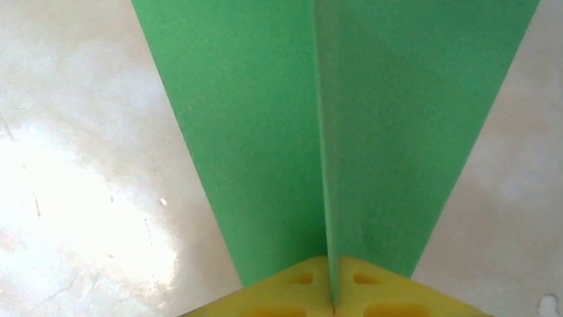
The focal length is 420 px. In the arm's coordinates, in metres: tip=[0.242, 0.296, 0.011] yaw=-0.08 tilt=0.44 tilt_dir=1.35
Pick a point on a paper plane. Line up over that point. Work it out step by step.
Paper plane: at (414, 51)
Going straight down, the gripper lands at: (330, 273)
Error right in the picture ≈ 0.019 m
Error up in the picture ≈ 0.051 m
Picture right, in the arm's axes = (cos(yaw), sin(yaw)) = (cos(-0.08), sin(-0.08)) = (0.997, -0.080)
Picture up, in the arm's axes = (-sin(yaw), cos(yaw)) = (0.080, 0.997)
Move = error right × picture right + error up × picture up = 0.019 × (0.997, -0.080) + 0.051 × (0.080, 0.997) = (0.023, 0.049) m
Target = tip + move = (0.242, 0.296) + (0.023, 0.049) = (0.265, 0.345) m
Distance to move = √(0.023² + 0.049²) = 0.054 m
Lined up to begin with (within 0.02 m)? 0.054 ≥ 0.02, so no
